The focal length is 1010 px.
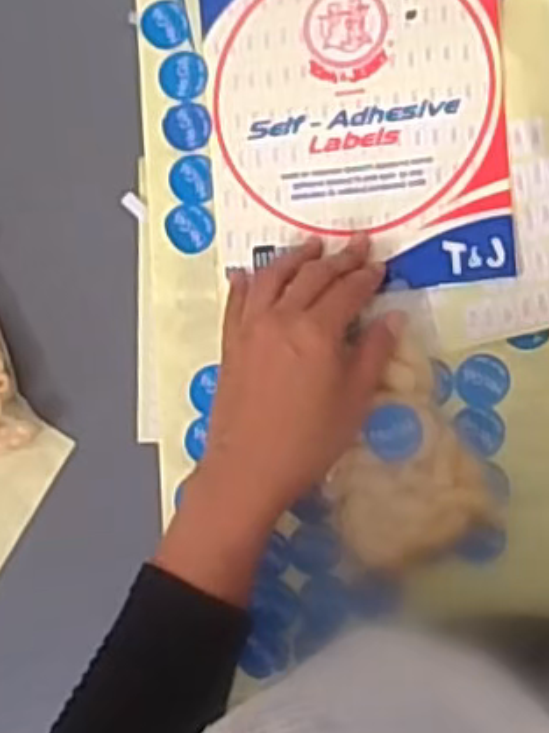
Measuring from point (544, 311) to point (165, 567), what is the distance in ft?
0.781

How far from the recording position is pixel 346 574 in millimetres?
549

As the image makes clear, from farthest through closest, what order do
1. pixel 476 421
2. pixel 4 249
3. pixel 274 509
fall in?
pixel 4 249 > pixel 476 421 > pixel 274 509

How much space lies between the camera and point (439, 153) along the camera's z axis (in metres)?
0.553

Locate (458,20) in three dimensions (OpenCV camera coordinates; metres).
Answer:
(0.100, -0.187, 0.554)

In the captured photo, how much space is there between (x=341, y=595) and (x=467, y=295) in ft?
0.579

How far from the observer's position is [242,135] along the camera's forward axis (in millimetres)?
577

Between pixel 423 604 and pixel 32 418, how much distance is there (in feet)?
0.774

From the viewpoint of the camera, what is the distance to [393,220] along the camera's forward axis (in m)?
0.559

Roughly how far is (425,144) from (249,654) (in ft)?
0.965

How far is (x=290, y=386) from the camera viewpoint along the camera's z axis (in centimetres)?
48.2

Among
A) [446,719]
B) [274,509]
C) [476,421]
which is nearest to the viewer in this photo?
[446,719]

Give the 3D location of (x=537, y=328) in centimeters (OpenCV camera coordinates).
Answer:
(14.0, -2.0, 53.6)

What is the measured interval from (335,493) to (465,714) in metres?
0.231

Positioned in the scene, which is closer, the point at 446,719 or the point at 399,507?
the point at 446,719

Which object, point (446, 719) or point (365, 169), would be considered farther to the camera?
point (365, 169)

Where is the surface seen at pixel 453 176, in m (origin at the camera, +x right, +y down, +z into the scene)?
(0.097, -0.103, 0.550)

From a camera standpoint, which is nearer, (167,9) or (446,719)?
(446,719)

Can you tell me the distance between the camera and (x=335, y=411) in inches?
19.23

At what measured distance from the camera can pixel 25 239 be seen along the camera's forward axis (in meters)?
0.594

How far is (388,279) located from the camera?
556 millimetres

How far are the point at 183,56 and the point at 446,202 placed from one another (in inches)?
6.82

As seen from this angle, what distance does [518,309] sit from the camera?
537mm
